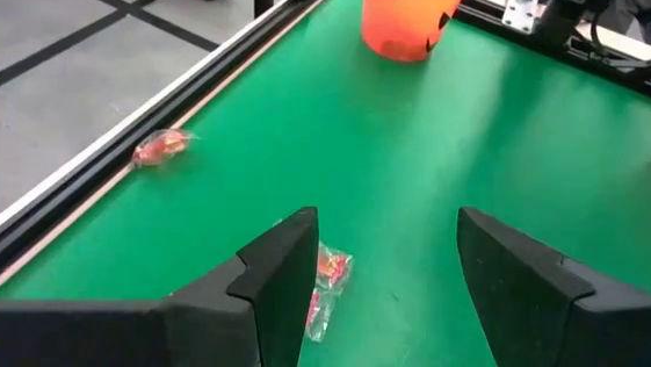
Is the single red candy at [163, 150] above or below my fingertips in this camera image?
Above
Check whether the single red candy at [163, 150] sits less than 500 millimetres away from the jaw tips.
Yes
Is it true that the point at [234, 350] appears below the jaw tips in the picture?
Yes
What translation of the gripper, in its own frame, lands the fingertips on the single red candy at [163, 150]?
Left by 199 millimetres; down by 57 millimetres; forward by 244 millimetres
